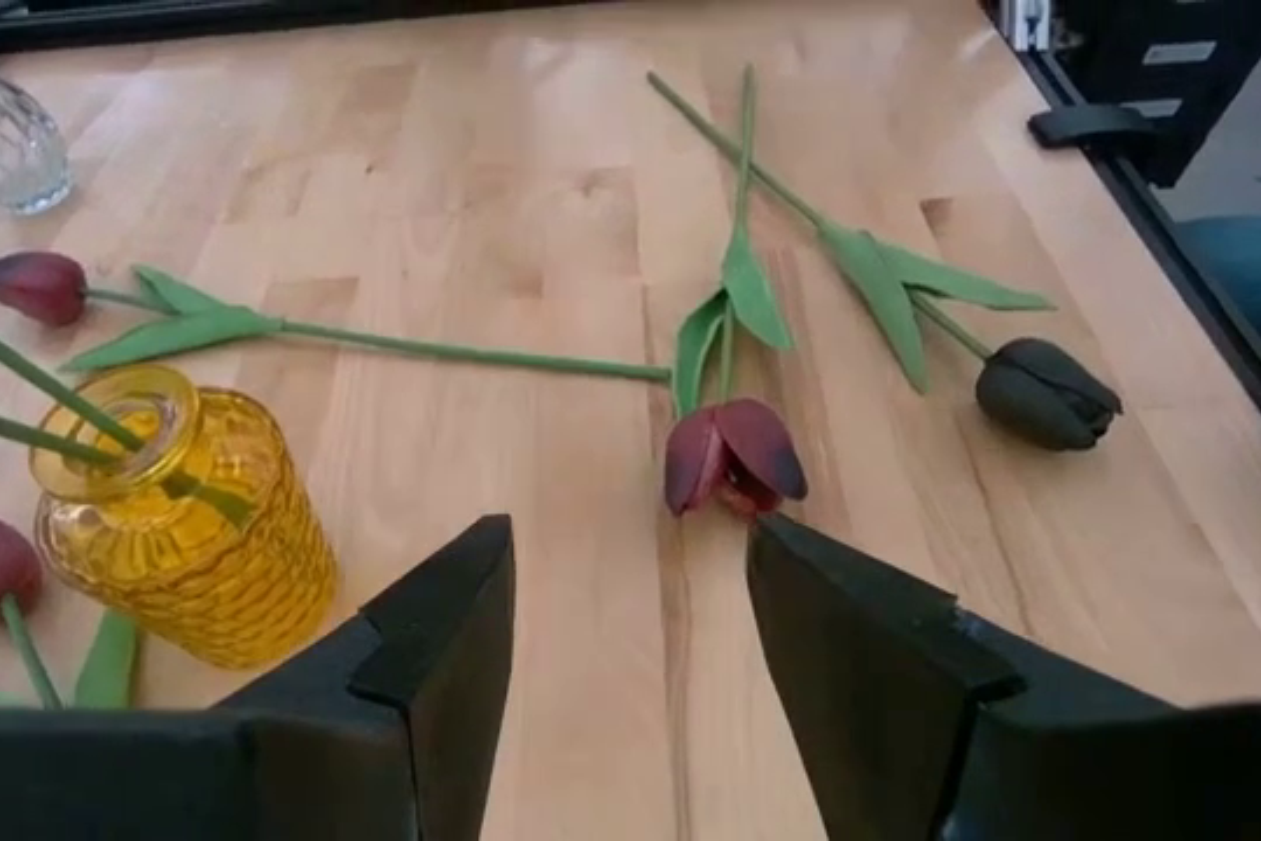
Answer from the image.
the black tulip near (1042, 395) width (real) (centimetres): 3.1
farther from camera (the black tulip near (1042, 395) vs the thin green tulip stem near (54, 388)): black tulip
